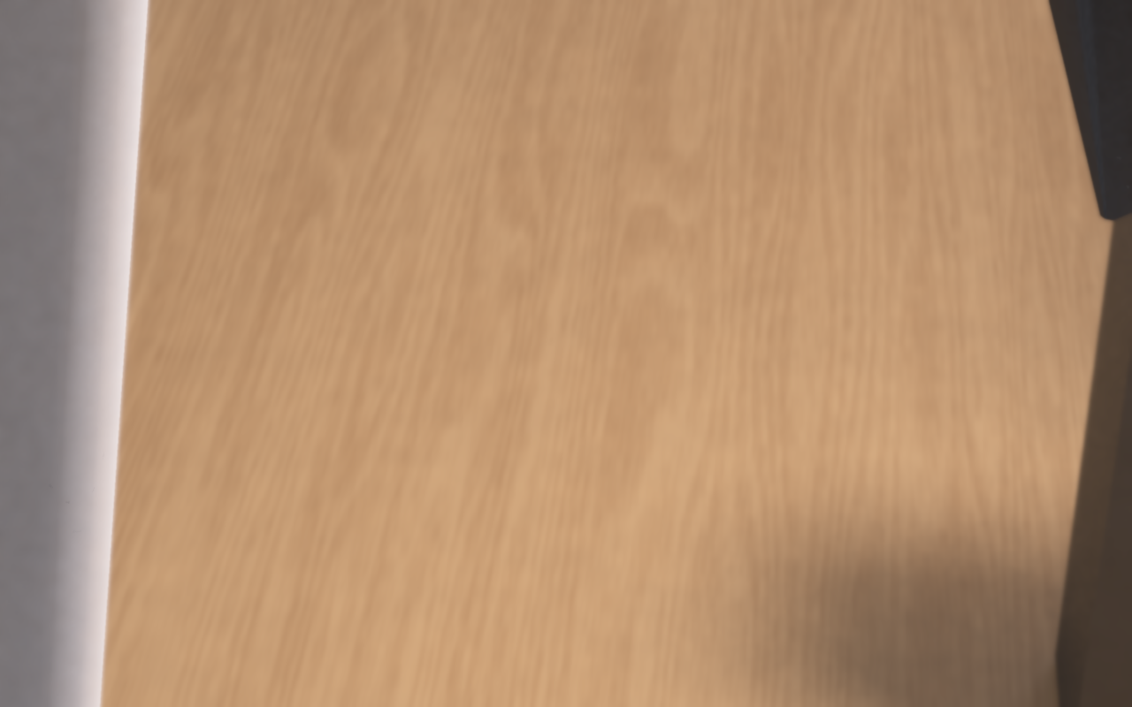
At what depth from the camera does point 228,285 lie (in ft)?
8.49

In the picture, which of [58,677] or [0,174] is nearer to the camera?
[0,174]

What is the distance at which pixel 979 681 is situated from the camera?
6.928ft

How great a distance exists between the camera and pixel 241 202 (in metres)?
2.71

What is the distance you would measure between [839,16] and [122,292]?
2623 mm

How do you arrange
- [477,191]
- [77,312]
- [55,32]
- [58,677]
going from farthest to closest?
[477,191]
[58,677]
[77,312]
[55,32]

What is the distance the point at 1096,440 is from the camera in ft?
6.29

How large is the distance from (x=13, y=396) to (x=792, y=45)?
2.57m

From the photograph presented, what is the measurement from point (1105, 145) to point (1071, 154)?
2.26m

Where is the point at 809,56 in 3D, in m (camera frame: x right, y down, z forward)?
(0.279, -0.341, 2.948)

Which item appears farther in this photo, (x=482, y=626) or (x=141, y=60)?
(x=482, y=626)

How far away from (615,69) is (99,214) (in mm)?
2511

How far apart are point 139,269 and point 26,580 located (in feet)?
7.12

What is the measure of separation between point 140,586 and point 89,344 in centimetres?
180.1

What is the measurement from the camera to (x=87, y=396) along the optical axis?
461mm

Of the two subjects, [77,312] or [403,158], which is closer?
[77,312]

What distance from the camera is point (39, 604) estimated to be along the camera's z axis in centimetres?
48.0

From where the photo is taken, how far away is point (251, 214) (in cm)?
269.5

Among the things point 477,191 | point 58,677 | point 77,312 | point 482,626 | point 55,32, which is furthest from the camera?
point 477,191

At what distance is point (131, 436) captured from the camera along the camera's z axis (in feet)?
7.85

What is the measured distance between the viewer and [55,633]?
0.49 metres

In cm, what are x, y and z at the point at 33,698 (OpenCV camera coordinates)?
(-10.2, 6.6, 49.3)

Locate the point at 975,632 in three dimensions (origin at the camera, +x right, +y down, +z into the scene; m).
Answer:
(0.344, 0.234, 2.160)
